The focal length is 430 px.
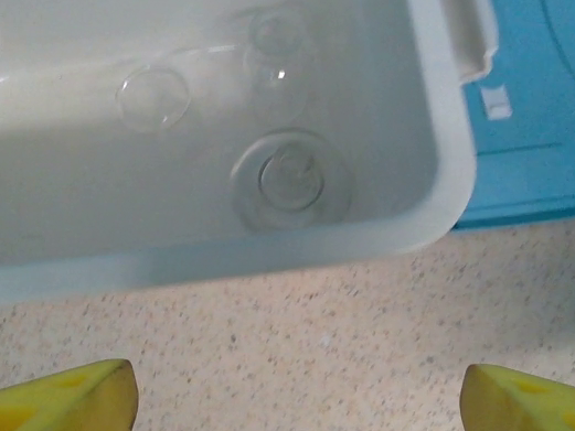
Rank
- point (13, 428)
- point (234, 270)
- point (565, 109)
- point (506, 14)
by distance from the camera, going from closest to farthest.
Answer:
point (13, 428) < point (234, 270) < point (565, 109) < point (506, 14)

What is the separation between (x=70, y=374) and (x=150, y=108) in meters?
0.29

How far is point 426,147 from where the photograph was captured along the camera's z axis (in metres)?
0.15

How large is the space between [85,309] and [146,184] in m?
0.10

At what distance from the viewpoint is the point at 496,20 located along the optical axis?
34.7cm

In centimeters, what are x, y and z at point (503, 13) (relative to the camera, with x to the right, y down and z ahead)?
(17.6, -16.4, 35.0)

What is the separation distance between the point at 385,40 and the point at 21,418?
18.9cm

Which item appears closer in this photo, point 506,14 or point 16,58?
point 16,58

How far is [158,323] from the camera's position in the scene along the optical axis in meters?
0.30

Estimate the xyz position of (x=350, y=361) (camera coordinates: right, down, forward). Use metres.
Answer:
(0.043, 0.100, 0.291)

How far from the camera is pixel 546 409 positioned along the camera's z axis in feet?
0.22

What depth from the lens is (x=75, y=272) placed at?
0.14 metres

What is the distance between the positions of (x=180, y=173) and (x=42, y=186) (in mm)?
108

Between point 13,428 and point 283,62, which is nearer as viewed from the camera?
point 13,428

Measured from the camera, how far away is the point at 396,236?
13.9 cm

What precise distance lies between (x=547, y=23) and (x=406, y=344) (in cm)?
28.0

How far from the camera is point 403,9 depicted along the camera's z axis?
0.558 feet

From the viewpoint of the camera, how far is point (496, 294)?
11.73 inches

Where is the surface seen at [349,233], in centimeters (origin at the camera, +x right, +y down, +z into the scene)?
(2.0, 0.6, 14.0)

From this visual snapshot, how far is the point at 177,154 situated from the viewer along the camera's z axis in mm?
332

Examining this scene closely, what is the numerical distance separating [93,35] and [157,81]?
2.08 inches

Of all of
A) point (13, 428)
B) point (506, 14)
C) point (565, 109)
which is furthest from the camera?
point (506, 14)

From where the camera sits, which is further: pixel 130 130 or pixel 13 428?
pixel 130 130
